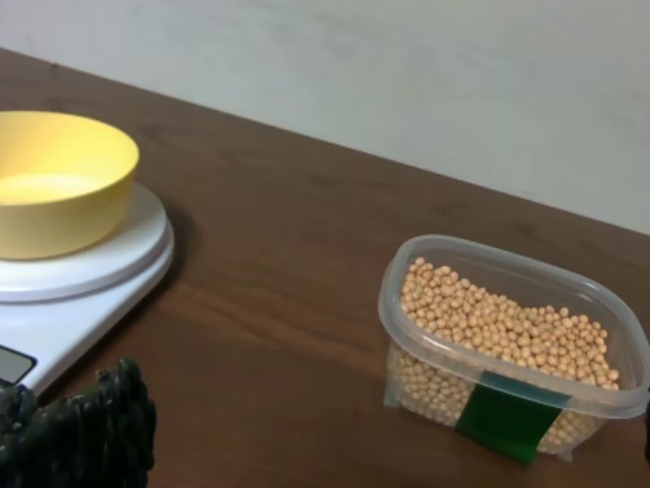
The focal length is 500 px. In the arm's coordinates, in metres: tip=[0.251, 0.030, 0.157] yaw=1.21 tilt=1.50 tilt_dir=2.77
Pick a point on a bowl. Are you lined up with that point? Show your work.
Bowl: pixel (19, 174)
Where the gripper would land if lowered vertically: below the picture
Error right in the picture ≈ -0.234 m
Error up in the picture ≈ 0.241 m
Picture right, in the arm's axes = (cos(yaw), sin(yaw)) = (cos(1.21), sin(1.21)) = (0.353, 0.936)
Picture up, in the arm's axes = (-sin(yaw), cos(yaw)) = (-0.936, 0.353)
Move = error right × picture right + error up × picture up = -0.234 × (0.353, 0.936) + 0.241 × (-0.936, 0.353) = (-0.308, -0.134) m
Target = tip + move = (0.251, 0.030) + (-0.308, -0.134) = (-0.057, -0.104) m
Length of the move = √((-0.308)² + (-0.134)²) = 0.336 m
Lined up (within 0.02 m)? 0.336 ≥ 0.02, so no
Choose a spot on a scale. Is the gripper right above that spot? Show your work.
Scale: pixel (5, 319)
Where the gripper would land if lowered vertically: below the picture
Error right in the picture ≈ -0.184 m
Error up in the picture ≈ 0.142 m
Picture right, in the arm's axes = (cos(yaw), sin(yaw)) = (cos(1.21), sin(1.21)) = (0.353, 0.936)
Picture up, in the arm's axes = (-sin(yaw), cos(yaw)) = (-0.936, 0.353)
Move = error right × picture right + error up × picture up = -0.184 × (0.353, 0.936) + 0.142 × (-0.936, 0.353) = (-0.198, -0.122) m
Target = tip + move = (0.251, 0.030) + (-0.198, -0.122) = (0.053, -0.092) m
Length of the move = √((-0.198)² + (-0.122)²) = 0.233 m
Lined up (within 0.02 m)? 0.233 ≥ 0.02, so no
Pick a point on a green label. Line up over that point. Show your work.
Green label: pixel (505, 421)
Where the gripper would land if lowered vertically: below the picture
Error right in the picture ≈ 0.093 m
Error up in the picture ≈ 0.126 m
Picture right, in the arm's axes = (cos(yaw), sin(yaw)) = (cos(1.21), sin(1.21)) = (0.353, 0.936)
Picture up, in the arm's axes = (-sin(yaw), cos(yaw)) = (-0.936, 0.353)
Move = error right × picture right + error up × picture up = 0.093 × (0.353, 0.936) + 0.126 × (-0.936, 0.353) = (-0.085, 0.132) m
Target = tip + move = (0.251, 0.030) + (-0.085, 0.132) = (0.166, 0.162) m
Length of the move = √((-0.085)² + 0.132²) = 0.157 m
Lined up already (within 0.02 m)? 0.157 ≥ 0.02, so no
